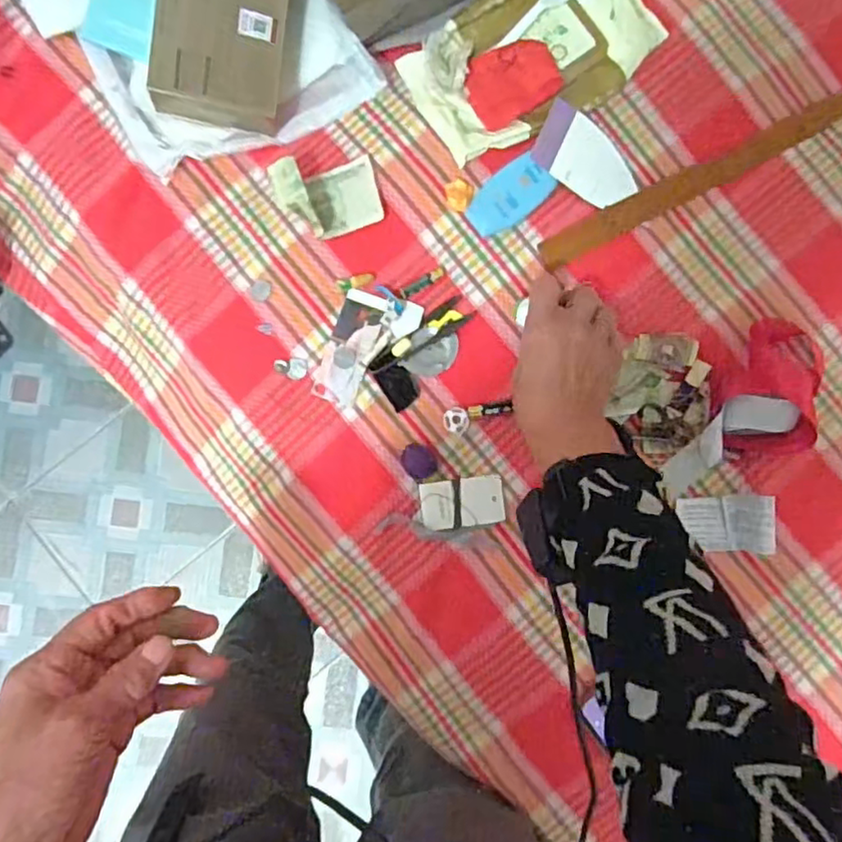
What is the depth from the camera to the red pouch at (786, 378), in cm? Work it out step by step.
Edge pixels: (772, 318), (772, 452)
True size parallel to the image plane: about 11.5 cm
Size in the image = 452 - 318 = 134 px
Focal length: about 650 px
Depth = focal length * true size / size in the image = 650 * 11.5 / 134 = 55.8 cm
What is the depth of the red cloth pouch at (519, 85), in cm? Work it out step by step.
Edge pixels: (468, 101), (556, 61)
True size parallel to the image plane: about 8.4 cm
Size in the image = sqrt((556 - 468)^2 + (101 - 61)^2) = 97 px
Depth = focal length * true size / size in the image = 650 * 8.4 / 97 = 56.3 cm
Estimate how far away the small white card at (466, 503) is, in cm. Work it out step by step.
Edge pixels: (417, 509), (505, 499)
True size parallel to the image plane: about 7.6 cm
Size in the image = sqrt((505 - 417)^2 + (509 - 499)^2) = 89 px
Depth = focal length * true size / size in the image = 650 * 7.6 / 89 = 55.5 cm
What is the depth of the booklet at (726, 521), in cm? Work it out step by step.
Edge pixels: (679, 518), (776, 518)
True size parallel to the image plane: about 8.3 cm
Size in the image = 776 - 679 = 97 px
Depth = focal length * true size / size in the image = 650 * 8.3 / 97 = 55.6 cm
